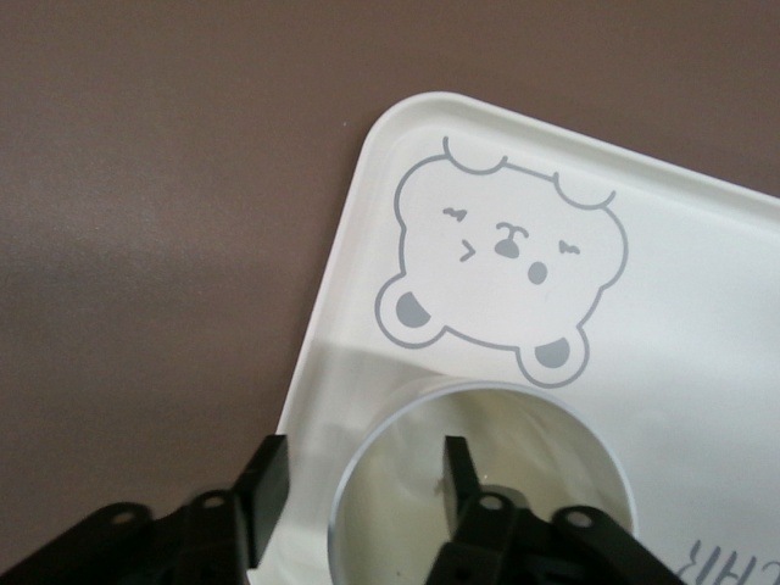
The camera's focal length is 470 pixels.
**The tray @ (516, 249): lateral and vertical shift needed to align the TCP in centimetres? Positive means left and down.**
[-6.2, -7.9]

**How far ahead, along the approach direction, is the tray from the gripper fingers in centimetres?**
4.4

